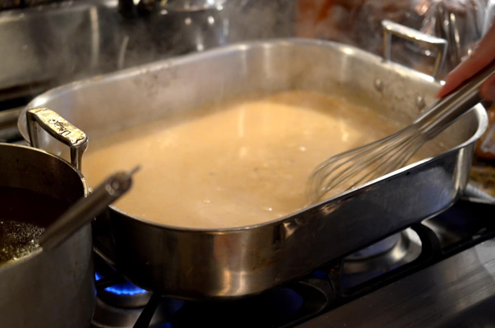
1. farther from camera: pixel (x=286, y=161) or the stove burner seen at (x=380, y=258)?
pixel (x=286, y=161)
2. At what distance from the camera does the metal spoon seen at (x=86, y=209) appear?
0.536 m
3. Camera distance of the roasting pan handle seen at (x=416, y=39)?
0.901 m
